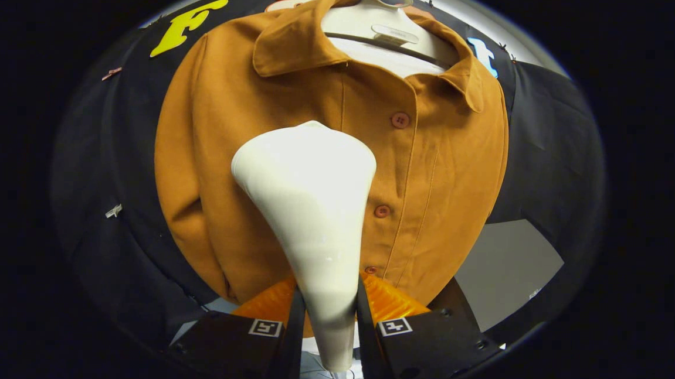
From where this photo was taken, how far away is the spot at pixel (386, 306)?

Somewhere near 0.085 m.

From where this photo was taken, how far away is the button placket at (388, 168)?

Somewhere near 0.160 m.

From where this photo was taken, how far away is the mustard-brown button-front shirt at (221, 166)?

Somewhere near 0.133 m.

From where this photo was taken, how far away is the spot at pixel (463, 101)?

Somewhere near 0.132 m.

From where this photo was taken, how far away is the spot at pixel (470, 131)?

Somewhere near 0.165 m.

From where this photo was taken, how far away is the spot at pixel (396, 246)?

Somewhere near 0.205 m.

